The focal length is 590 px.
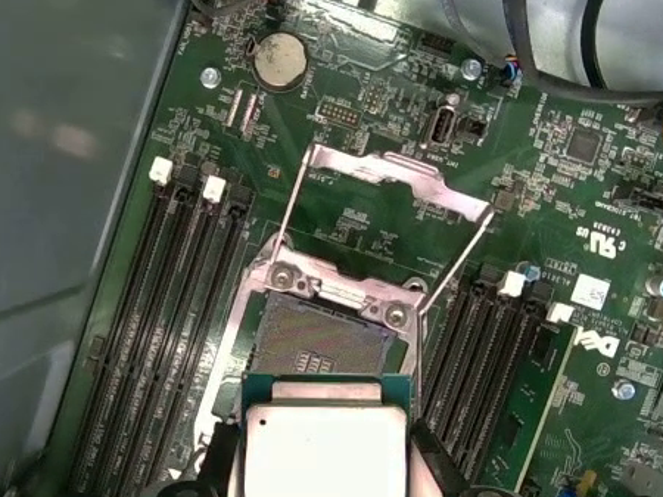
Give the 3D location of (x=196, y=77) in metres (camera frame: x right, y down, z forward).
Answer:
(-0.053, -0.067, 0.224)

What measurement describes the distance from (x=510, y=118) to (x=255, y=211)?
0.348 ft

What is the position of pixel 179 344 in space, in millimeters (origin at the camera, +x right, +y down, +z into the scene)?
(-61, 38, 228)

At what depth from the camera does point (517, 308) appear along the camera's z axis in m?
0.229

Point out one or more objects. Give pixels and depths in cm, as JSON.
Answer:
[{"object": "board", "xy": [588, 249], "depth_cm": 23.8}]

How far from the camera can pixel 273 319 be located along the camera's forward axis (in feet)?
0.747

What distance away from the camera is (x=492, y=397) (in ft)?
0.769

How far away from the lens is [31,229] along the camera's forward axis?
0.505 feet

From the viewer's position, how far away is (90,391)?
0.740ft

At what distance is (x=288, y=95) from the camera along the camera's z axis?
0.743 feet

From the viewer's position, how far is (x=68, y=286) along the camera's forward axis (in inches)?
7.82

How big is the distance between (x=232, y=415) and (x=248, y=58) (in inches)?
5.48

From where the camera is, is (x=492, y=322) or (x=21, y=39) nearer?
(x=21, y=39)

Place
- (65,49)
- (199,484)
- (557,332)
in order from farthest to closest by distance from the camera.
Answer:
(557,332) > (65,49) > (199,484)

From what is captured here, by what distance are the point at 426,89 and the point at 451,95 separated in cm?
1.5

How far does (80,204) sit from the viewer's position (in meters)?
0.184

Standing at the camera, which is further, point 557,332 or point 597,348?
point 597,348

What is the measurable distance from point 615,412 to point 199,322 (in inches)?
6.73
